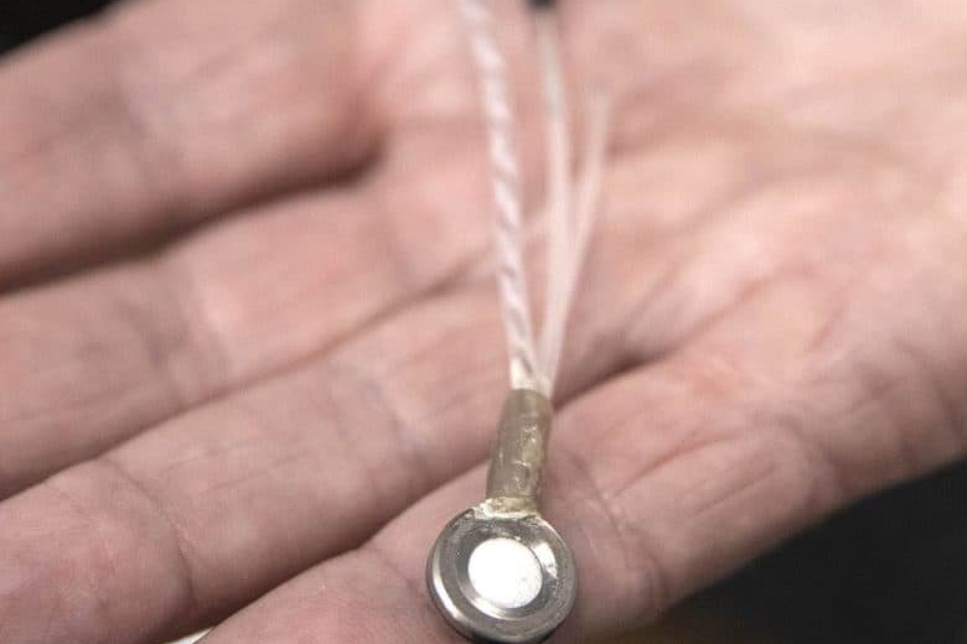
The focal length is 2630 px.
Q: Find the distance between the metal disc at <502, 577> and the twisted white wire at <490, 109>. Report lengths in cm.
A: 6.2
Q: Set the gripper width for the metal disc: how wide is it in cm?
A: 1.3
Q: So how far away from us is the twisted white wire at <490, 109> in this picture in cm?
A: 26.9
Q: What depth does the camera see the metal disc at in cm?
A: 22.2
